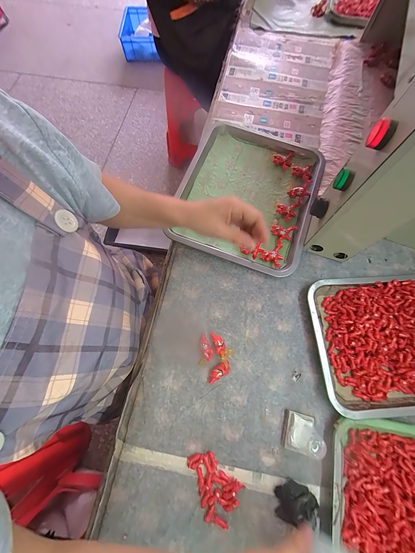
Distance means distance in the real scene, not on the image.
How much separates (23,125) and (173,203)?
0.168 m

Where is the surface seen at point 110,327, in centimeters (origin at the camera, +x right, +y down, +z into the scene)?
(-12.2, 6.3, 27.7)

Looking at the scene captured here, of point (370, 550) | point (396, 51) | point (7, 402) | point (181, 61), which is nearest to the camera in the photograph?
point (7, 402)

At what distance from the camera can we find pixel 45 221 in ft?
0.694

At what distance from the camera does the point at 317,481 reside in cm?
31.5

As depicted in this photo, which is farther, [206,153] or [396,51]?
[396,51]

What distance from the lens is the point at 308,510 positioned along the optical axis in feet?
0.975

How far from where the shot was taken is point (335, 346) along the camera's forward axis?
0.364 metres

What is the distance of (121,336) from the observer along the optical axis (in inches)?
11.81

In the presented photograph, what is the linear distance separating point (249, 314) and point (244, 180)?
28.5 cm

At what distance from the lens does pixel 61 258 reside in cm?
23.0

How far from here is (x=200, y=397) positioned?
1.139 feet

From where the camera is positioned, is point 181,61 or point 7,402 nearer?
point 7,402

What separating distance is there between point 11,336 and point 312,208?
41.7 cm

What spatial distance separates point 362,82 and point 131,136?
4.495ft

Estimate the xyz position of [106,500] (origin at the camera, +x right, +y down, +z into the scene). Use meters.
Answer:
(-0.142, 0.314, 0.310)

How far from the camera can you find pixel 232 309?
1.281ft

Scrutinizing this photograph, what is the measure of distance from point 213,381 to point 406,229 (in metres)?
0.437

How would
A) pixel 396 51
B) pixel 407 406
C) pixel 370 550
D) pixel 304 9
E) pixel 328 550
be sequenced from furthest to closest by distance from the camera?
1. pixel 304 9
2. pixel 396 51
3. pixel 407 406
4. pixel 370 550
5. pixel 328 550

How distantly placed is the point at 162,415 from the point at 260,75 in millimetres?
800

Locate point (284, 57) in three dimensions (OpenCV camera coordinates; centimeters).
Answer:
(21.3, -60.2, 60.8)

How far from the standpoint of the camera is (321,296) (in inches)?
15.56

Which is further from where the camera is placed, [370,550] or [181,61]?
[181,61]
